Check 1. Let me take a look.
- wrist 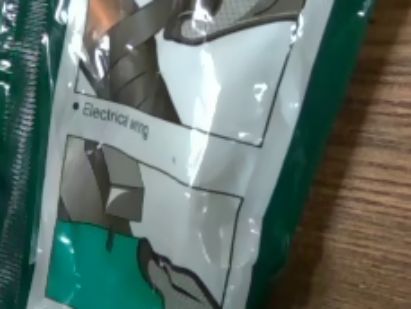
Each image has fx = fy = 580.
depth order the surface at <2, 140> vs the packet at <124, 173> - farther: The surface at <2, 140>
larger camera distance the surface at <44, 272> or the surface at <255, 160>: The surface at <44, 272>
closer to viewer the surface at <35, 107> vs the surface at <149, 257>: The surface at <149, 257>
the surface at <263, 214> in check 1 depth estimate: 9.8 centimeters
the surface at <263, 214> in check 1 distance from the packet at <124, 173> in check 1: 3.0 centimeters
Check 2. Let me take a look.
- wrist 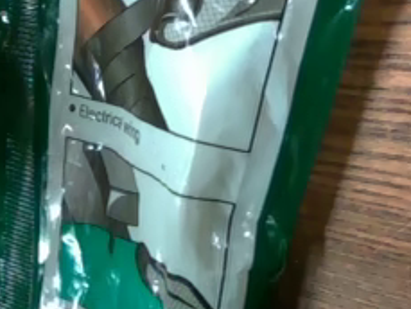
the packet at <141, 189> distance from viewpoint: 10.2 centimeters
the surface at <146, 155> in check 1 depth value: 10.9 centimeters
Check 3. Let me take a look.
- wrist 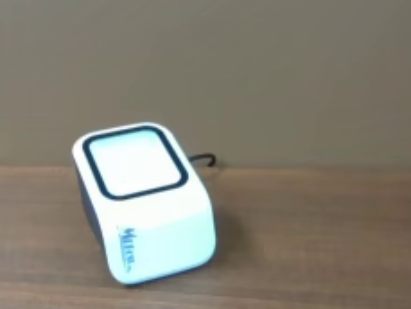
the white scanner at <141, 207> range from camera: 43.9 centimeters
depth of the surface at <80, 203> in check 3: 58.2 centimeters
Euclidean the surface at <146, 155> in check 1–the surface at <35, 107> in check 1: 3.5 centimeters
